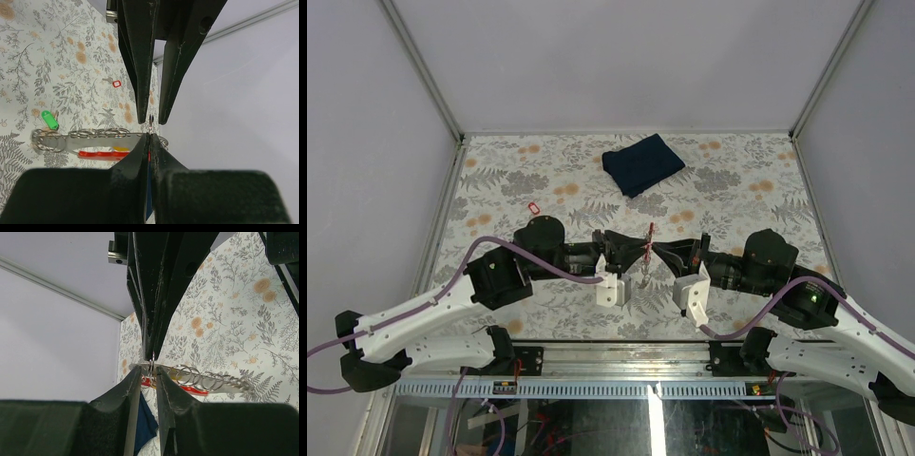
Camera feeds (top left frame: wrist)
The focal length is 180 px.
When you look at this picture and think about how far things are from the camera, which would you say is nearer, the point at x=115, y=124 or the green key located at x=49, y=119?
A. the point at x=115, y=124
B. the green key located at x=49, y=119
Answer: B
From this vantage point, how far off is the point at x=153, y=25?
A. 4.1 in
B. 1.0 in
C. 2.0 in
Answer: A
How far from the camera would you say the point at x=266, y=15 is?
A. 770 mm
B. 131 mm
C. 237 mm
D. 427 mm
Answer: A
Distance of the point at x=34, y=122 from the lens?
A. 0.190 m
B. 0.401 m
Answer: B
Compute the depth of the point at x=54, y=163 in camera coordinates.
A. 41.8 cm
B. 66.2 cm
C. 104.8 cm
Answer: A
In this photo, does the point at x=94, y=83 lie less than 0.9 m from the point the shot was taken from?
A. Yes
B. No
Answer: A
